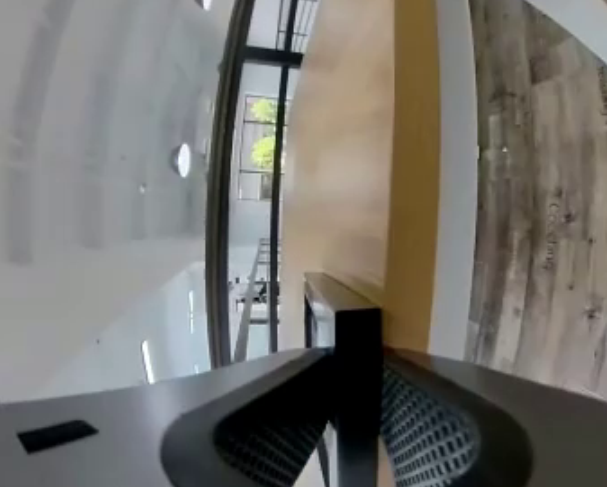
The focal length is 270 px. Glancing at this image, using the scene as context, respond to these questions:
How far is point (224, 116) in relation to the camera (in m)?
0.91

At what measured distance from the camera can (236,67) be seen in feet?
2.94

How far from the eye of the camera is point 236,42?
87.4 centimetres

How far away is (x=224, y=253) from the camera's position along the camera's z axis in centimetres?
99.9
